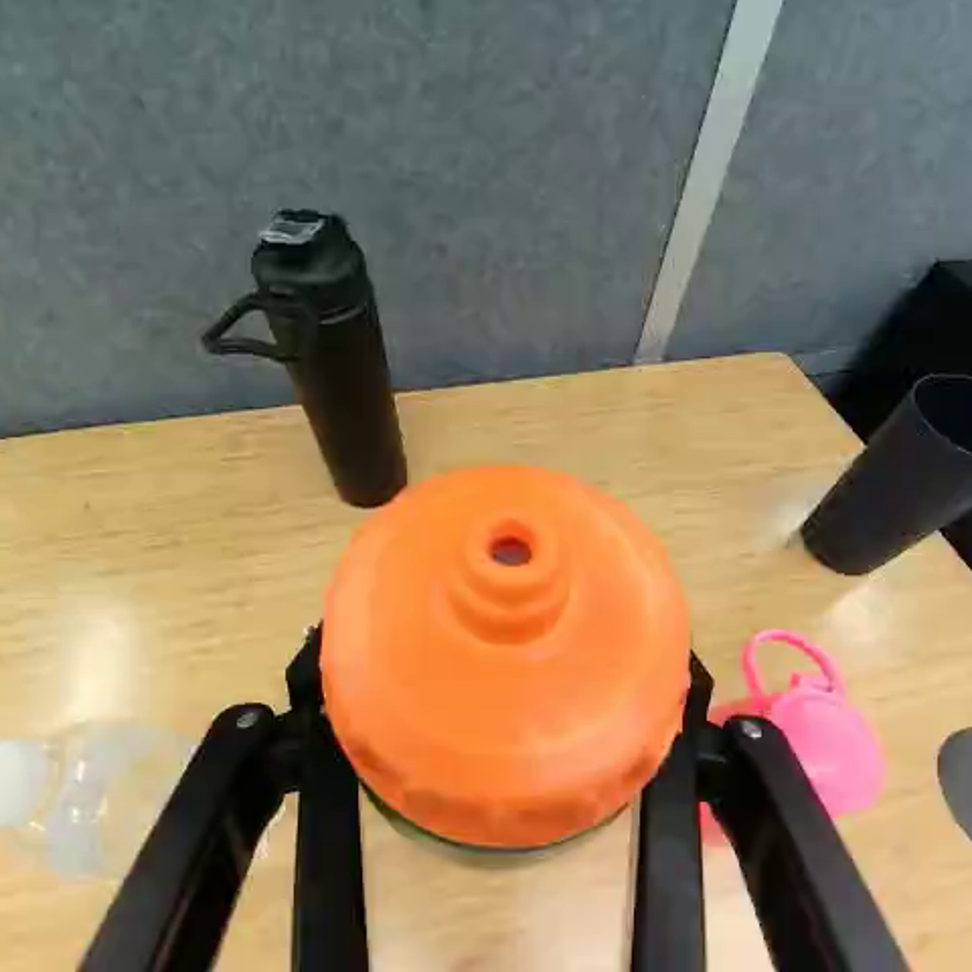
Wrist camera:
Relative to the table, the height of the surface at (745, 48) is 30.2 cm.
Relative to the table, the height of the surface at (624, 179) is 20.4 cm.
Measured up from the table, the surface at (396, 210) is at 18.9 cm.
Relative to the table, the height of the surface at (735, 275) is 9.3 cm.
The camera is 38.6 cm above the table.
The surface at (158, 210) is 20.5 cm above the table.
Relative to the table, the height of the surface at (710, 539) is 0.0 cm.
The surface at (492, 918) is 0.0 cm above the table.
